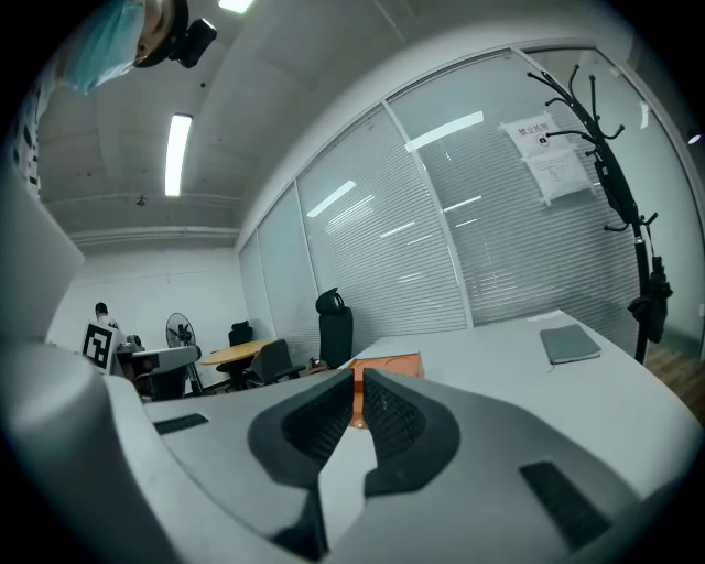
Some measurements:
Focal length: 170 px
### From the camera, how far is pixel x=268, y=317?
Approximately 2.26 meters.

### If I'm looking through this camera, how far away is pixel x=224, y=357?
Approximately 1.56 meters.

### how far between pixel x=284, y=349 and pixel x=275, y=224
Approximately 1.48 meters.

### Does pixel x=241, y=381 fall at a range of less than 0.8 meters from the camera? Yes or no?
No.

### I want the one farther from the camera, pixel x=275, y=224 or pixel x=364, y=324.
Pixel x=275, y=224.

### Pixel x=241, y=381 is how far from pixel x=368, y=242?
Approximately 2.43 meters.

